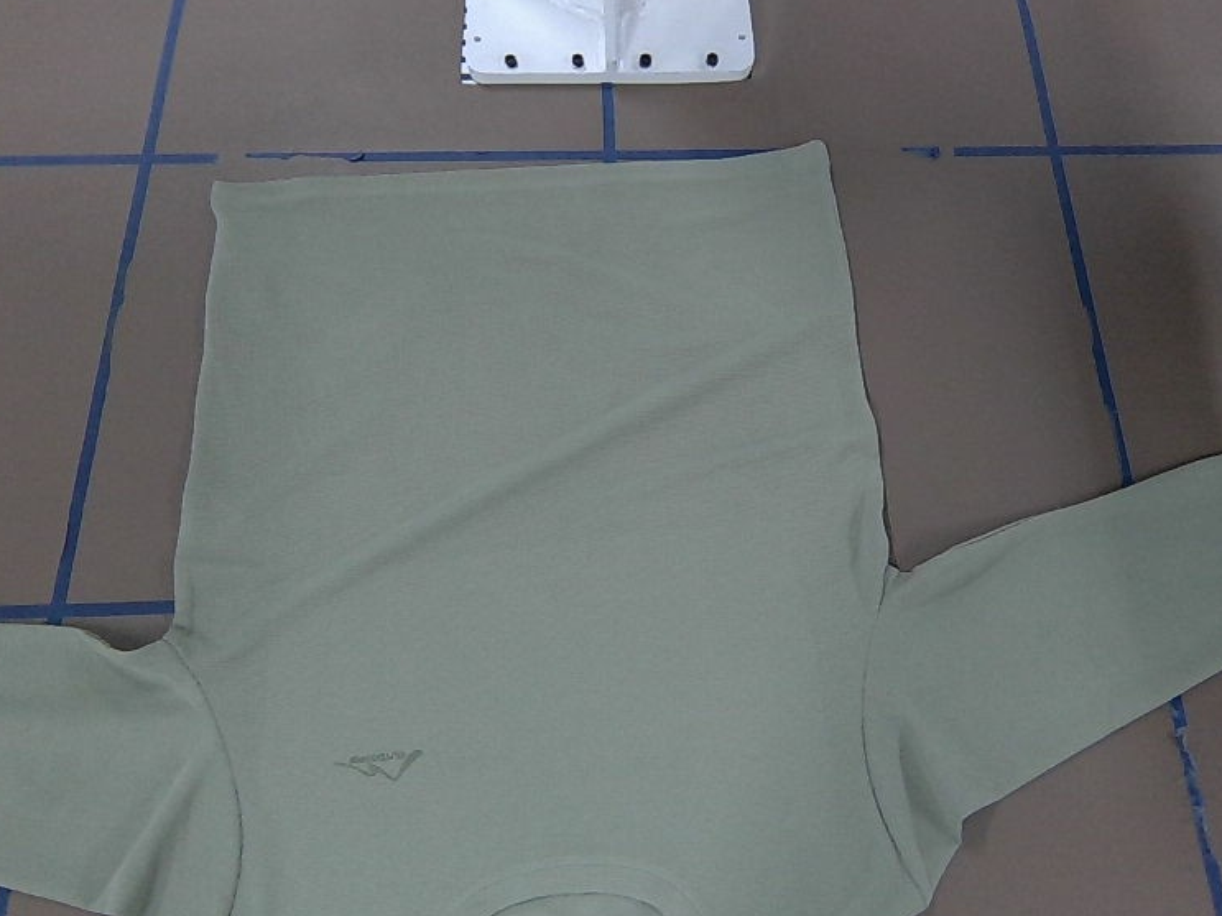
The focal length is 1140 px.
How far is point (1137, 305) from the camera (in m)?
0.962
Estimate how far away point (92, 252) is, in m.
0.932
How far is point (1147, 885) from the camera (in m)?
0.760
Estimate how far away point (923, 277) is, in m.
0.962
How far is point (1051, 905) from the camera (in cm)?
75.6
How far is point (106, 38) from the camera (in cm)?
102.4
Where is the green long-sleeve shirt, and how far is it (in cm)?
(536, 620), 81.8 cm
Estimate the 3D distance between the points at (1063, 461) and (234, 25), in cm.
82.7
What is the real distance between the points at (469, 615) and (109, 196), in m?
0.494
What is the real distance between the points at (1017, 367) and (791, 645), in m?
0.308
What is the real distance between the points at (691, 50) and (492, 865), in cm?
71.3
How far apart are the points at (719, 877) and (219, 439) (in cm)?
49.0
